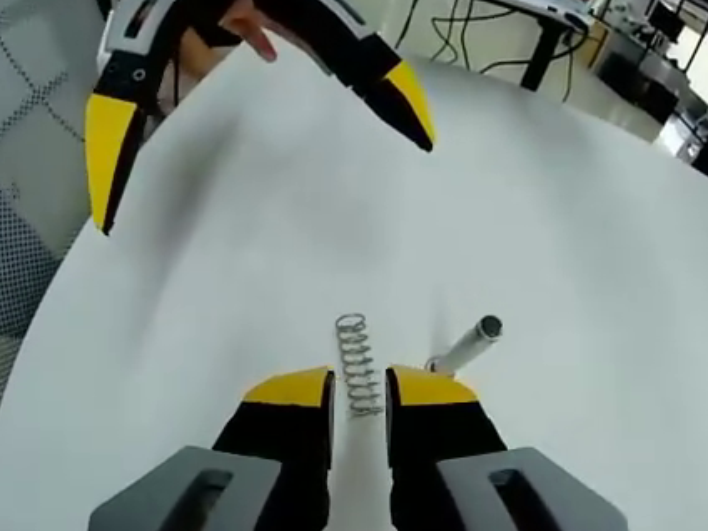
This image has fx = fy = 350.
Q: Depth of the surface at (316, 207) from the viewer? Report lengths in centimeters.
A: It's roughly 22.9 cm from the lens.
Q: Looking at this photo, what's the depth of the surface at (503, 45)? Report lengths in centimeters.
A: I'd estimate 279.6 cm.
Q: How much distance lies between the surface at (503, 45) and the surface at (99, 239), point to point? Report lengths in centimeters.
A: Looks like 376.5 cm.
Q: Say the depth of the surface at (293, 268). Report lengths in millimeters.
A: It's about 201 mm away.
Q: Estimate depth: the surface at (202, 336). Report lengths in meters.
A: Roughly 0.166 m from the viewpoint.
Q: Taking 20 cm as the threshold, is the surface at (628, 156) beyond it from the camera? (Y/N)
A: Y.
